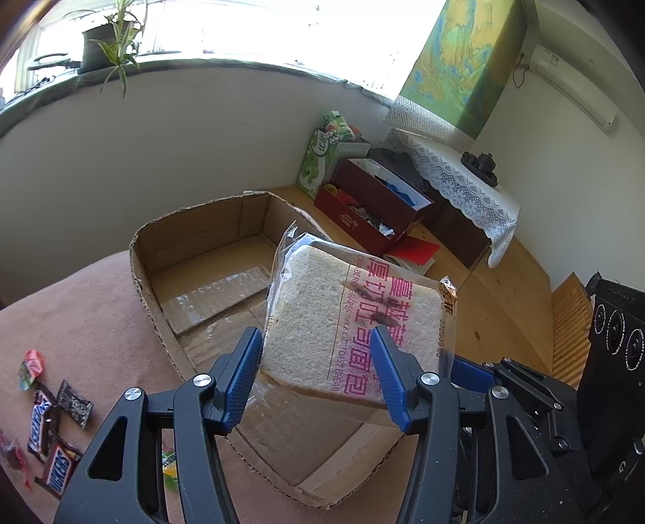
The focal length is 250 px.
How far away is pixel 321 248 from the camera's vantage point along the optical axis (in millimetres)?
139

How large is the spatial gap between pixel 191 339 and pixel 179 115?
544mm

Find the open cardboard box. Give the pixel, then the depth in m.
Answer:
[210,242], 0.258 m

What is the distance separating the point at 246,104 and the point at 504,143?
6.798 ft

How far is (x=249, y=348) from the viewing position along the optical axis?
10.1cm

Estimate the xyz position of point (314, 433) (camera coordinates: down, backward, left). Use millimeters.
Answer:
(136, -171, 3)

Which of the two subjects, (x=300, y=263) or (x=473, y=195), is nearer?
(x=300, y=263)

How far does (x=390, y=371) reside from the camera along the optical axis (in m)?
0.085

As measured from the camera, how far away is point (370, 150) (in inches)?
36.36

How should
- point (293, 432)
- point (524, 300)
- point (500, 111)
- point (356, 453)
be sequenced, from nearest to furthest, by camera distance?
point (356, 453), point (293, 432), point (524, 300), point (500, 111)

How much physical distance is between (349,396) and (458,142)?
6.406 ft

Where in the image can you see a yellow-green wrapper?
(169, 472)

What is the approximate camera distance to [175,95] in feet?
1.303

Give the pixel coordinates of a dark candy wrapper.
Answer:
(74,407)

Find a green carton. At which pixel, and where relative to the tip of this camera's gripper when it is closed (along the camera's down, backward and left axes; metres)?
(326, 153), offset (-0.413, -0.633, -0.029)

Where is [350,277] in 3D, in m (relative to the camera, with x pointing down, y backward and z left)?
(0.005, -0.131, -0.017)

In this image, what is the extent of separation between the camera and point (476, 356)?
2.066 ft

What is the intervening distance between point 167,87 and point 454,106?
1.475 m

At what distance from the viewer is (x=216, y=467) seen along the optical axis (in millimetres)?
43

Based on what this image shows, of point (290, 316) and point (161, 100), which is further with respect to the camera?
point (161, 100)

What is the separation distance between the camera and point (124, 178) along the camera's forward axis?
17.64 inches
